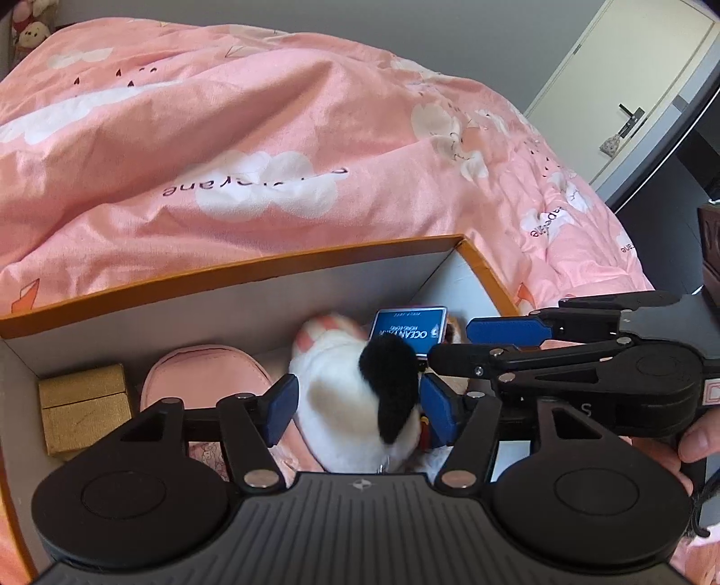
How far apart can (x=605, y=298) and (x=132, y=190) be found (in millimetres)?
371

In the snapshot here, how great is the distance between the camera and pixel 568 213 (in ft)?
1.837

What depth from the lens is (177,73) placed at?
310 millimetres

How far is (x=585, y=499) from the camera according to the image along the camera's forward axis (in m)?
0.045

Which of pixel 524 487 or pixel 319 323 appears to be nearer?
pixel 524 487

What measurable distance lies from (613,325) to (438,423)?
0.117m

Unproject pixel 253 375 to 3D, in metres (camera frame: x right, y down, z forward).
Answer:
(-0.062, 0.043, 0.183)

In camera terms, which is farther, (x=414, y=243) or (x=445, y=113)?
(x=445, y=113)

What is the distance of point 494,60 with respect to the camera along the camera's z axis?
162.9 centimetres

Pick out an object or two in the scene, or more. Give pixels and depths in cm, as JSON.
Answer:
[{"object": "orange-rimmed box", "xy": [234, 269], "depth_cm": 14.6}, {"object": "gold box", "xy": [83, 405], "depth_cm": 12.3}, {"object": "blue card", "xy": [407, 326], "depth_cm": 23.4}, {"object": "black ear", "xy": [393, 386], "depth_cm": 17.9}, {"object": "pink duvet", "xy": [224, 134], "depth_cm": 27.4}, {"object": "pink pouch", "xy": [202, 373], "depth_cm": 17.2}]

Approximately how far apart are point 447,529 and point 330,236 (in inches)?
10.31

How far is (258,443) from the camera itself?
7.4 cm

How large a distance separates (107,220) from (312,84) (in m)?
0.250

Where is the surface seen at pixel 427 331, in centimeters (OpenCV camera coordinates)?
(4.5, 2.0, 22.4)

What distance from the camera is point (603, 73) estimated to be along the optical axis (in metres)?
1.377

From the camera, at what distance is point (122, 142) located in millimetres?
204

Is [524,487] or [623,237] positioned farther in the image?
[623,237]

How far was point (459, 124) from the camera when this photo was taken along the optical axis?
52.7cm
